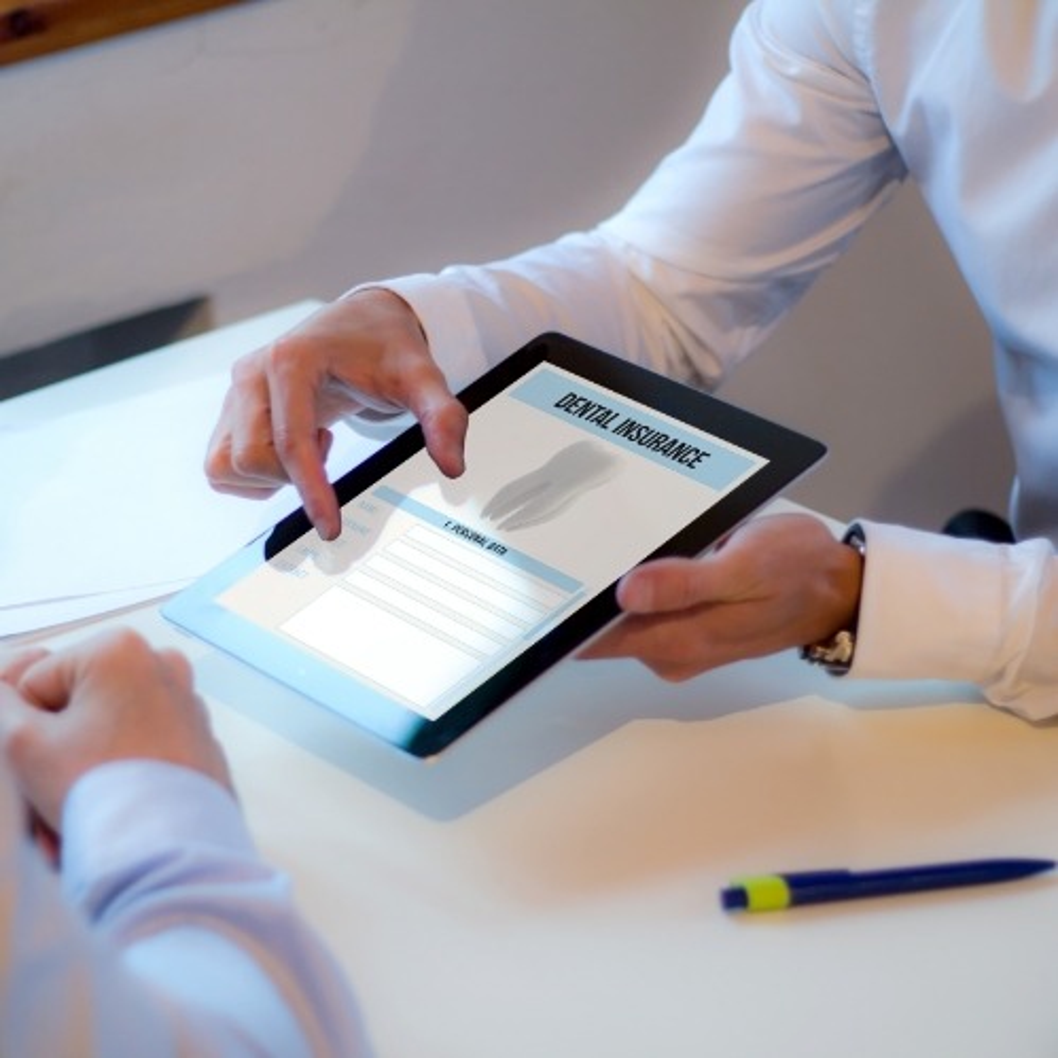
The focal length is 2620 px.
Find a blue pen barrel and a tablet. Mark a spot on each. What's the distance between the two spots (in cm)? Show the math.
Blue pen barrel: pixel (870, 880), depth ≈ 98.9 cm
Tablet: pixel (488, 543), depth ≈ 105.9 cm
Offset in the image plane ≈ 19.2 cm
Depth offset = 105.9 − 98.9 = 7.0 cm
Distance = √(offset in the image plane² + depth offset²) = √(19.2² + 7.0²) = 20.4 cm
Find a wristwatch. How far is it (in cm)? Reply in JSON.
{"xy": [847, 637], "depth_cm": 108.8}
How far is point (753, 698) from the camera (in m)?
1.091
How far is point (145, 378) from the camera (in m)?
1.316
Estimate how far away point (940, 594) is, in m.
1.089
